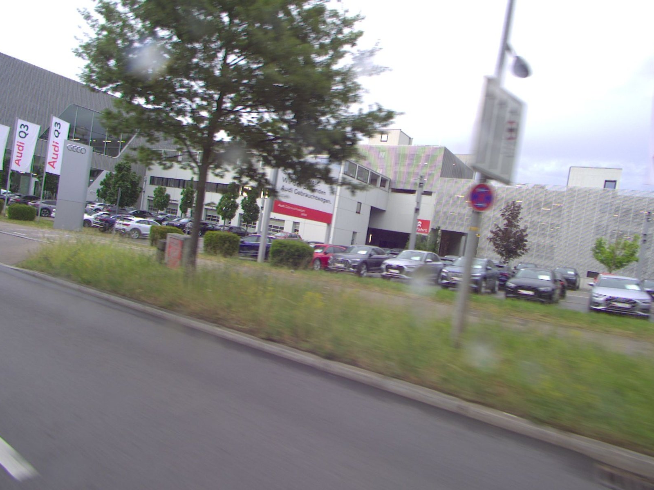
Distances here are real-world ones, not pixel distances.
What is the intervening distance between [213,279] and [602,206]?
5471 centimetres

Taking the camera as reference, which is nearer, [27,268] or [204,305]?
[204,305]

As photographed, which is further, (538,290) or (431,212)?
(431,212)

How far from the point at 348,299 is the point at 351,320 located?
1.03 meters

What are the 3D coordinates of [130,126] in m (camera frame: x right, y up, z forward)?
(-4.40, 2.56, 9.41)

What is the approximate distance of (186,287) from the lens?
27.2ft

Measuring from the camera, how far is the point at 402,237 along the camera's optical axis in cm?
7765

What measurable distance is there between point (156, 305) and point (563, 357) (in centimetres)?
667

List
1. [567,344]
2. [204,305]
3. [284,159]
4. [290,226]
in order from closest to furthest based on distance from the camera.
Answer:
[567,344], [204,305], [284,159], [290,226]

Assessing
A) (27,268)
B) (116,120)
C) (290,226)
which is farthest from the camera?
(290,226)

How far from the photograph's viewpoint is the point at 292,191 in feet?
76.0

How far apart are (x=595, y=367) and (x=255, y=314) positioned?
16.7ft

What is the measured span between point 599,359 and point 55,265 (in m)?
11.6

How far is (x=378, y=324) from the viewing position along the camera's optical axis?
267 inches

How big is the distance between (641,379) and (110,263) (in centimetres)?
1056

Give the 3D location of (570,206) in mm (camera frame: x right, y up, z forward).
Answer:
(31521, 4884, 50609)

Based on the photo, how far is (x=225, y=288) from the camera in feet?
27.7

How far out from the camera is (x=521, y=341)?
6.10 metres

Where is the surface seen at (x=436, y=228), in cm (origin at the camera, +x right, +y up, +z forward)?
(1628, 236, 5884)

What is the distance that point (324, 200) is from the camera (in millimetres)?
25758

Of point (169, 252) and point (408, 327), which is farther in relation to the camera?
point (169, 252)

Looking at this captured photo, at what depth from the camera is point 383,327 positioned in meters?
6.11

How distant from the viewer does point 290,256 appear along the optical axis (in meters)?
16.5
